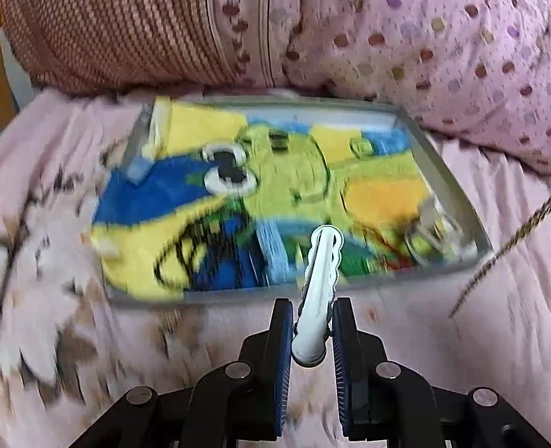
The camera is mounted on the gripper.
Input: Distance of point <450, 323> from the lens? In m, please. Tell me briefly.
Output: Roughly 0.243 m from the viewpoint.
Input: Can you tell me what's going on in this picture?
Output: A black gripper holds a shiny, pale, elongated object in front of a colourful tray of small items, which rests on pink patterned bedding.
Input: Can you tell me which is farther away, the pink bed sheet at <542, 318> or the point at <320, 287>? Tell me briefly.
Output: I think the pink bed sheet.
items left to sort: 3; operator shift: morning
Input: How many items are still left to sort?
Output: 3 items
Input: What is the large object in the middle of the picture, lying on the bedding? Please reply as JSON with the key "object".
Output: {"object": "rectangular tray with a colourful painted-looking base"}
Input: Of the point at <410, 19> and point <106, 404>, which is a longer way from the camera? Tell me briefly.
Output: Farther: the point at <410, 19>
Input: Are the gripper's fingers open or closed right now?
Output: Closed around an object
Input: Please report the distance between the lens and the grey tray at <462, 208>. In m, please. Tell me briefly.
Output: I'd say 0.309 m.
